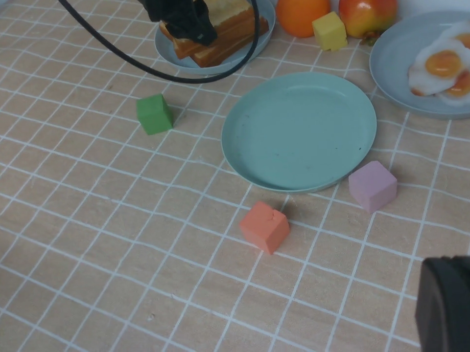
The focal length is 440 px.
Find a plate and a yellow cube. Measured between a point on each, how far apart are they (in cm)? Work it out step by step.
Plate: at (299, 127), depth: about 55.0 cm
Yellow cube: at (330, 32), depth: about 59.3 cm
Offset in the image plane: about 13.9 cm
Depth offset = 59.3 - 55.0 = 4.3 cm
Distance = sqrt(offset in the image plane^2 + depth offset^2) = sqrt(13.9^2 + 4.3^2) = 14.5 cm
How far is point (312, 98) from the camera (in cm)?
57.3
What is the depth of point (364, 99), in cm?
53.7
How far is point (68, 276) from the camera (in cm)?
49.5
